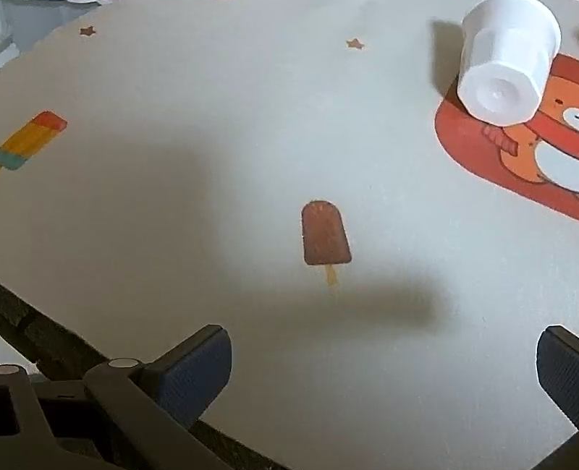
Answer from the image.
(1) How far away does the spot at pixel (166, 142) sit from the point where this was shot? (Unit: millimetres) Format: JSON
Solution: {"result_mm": 269}
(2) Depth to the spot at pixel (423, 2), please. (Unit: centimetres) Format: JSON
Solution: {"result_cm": 38.9}
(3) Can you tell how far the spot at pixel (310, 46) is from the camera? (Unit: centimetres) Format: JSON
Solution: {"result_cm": 33.2}
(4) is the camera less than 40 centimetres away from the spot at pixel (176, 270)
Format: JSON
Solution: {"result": true}
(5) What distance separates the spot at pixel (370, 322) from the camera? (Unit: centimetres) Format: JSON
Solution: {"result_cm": 21.6}
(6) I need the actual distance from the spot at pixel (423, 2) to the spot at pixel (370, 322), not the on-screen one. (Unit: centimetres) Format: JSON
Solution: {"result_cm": 28.9}
